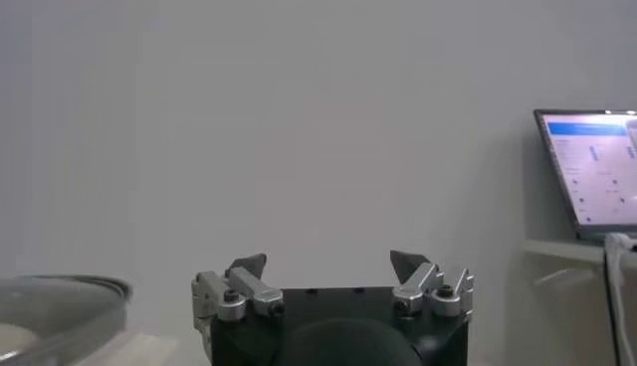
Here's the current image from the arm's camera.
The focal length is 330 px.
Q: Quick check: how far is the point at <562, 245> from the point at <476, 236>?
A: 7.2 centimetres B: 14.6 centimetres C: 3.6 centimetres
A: B
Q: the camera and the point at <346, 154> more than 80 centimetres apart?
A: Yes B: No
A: B
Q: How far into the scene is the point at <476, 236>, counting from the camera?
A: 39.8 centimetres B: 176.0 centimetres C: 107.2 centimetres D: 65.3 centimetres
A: D
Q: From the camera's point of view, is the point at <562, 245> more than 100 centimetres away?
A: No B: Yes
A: A
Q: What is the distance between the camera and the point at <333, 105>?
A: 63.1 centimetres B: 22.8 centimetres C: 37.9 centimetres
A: A
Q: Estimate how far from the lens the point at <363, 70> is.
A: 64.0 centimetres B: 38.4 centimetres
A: A
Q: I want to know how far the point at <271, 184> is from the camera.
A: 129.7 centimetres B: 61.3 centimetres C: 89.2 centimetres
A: B
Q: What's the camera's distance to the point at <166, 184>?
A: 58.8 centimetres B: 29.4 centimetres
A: A
